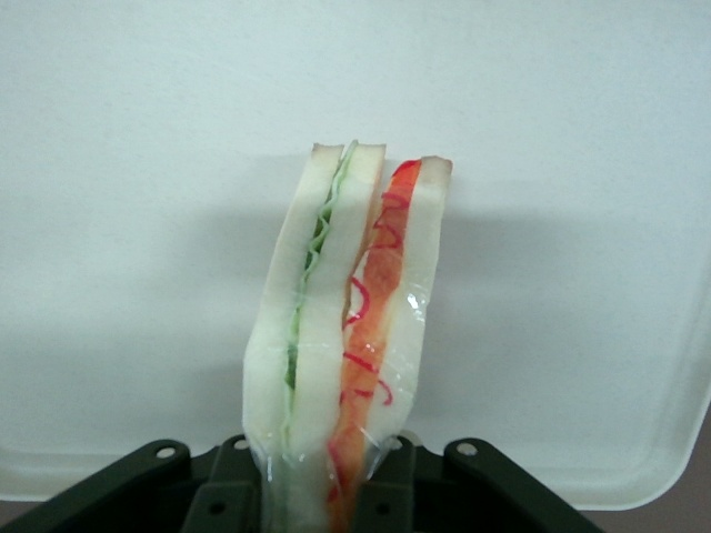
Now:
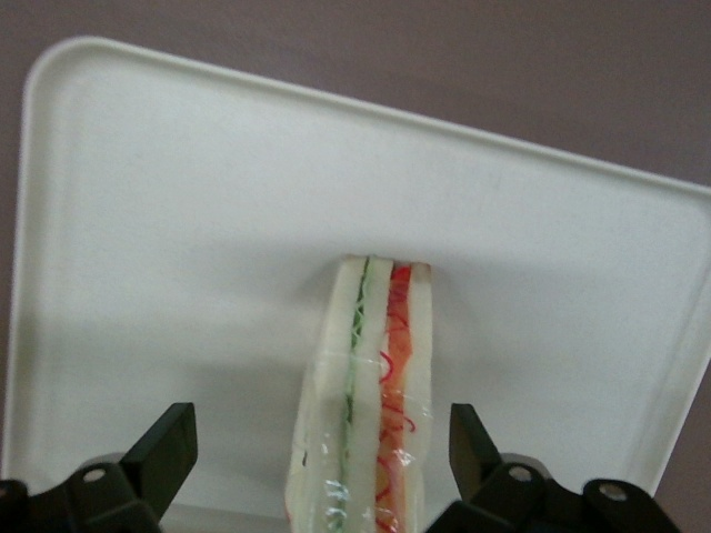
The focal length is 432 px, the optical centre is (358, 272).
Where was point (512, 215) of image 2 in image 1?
[518, 38]
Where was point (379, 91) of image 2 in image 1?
out of view
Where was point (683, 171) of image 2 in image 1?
out of view
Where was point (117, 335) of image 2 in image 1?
[35, 261]
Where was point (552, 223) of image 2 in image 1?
[572, 43]
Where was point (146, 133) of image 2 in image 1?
out of view
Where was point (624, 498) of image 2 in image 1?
on the gripper
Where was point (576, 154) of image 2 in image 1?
out of view
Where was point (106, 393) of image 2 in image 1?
[38, 336]
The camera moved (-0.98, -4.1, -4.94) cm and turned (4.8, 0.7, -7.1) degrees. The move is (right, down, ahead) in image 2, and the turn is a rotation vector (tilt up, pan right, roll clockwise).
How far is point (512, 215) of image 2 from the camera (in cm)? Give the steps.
In image 1: (518, 38)
Lens distortion: small
Corrected for the turn = (518, 38) rotated by (-4.8, -0.7, 7.1) degrees = (530, 104)
Disparity in y = 104 − 215 = -111 px
Pixels from centre = 104 − 272 = -168 px
Depth = (focal length × move down − pixels from centre × move ahead) / disparity = (432 × (-4.1) − (-168) × (-4.94)) / (-111) = (-1771.2 − 829.92) / (-111) = -2601.12 / (-111) = 23.4 cm
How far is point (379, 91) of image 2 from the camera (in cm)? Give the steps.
In image 1: out of view, so can't triangulate
Depth by eye ≈ 21.5 cm
